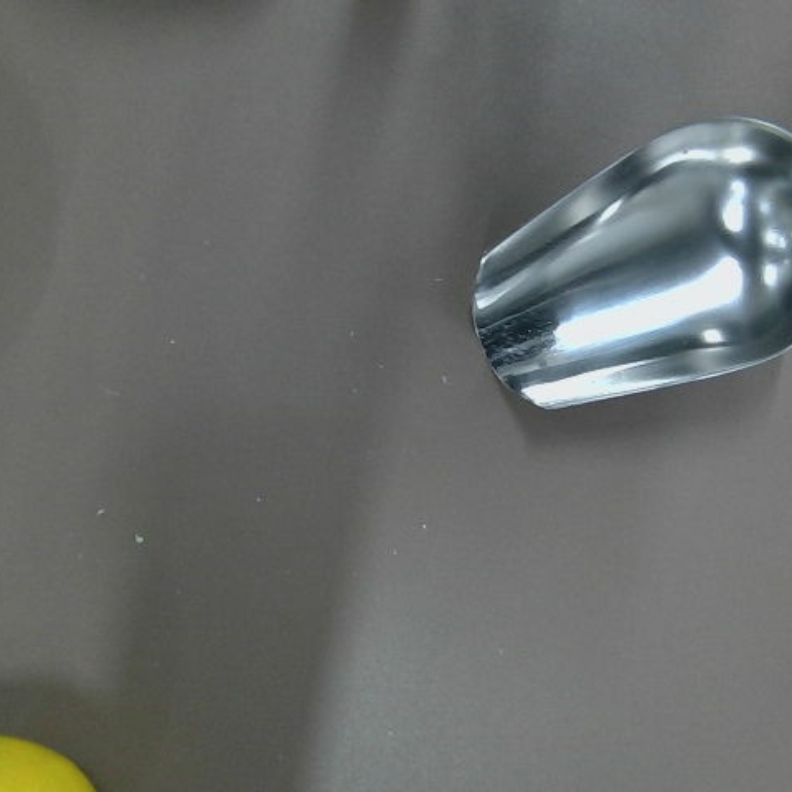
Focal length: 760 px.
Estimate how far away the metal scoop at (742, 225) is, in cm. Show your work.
Actual size ≈ 9.4 cm
Edges: (720, 120), (770, 359)
Size in pixels = sqrt((770 - 720)^2 + (359 - 120)^2) = 244 px
Depth = focal length * actual size / size in pixels = 760 * 9.4 / 244 = 29.3 cm
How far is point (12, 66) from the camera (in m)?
0.323
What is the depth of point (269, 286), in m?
0.323
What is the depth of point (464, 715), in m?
0.319
